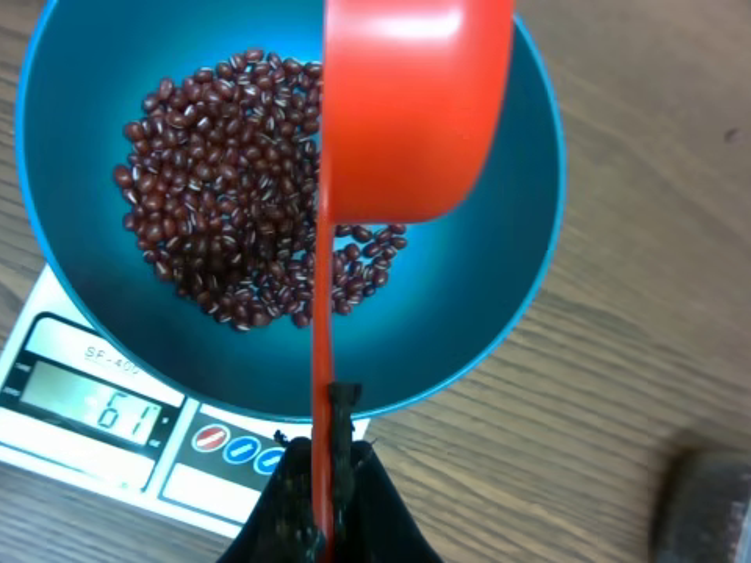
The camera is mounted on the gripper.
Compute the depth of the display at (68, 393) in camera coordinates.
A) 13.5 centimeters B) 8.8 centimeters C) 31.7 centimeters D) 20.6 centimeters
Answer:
D
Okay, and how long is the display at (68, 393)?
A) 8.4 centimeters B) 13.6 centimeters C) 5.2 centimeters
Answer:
C
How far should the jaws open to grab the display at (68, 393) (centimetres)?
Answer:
1.7 centimeters
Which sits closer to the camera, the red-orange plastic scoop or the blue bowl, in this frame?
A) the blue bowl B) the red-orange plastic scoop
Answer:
B
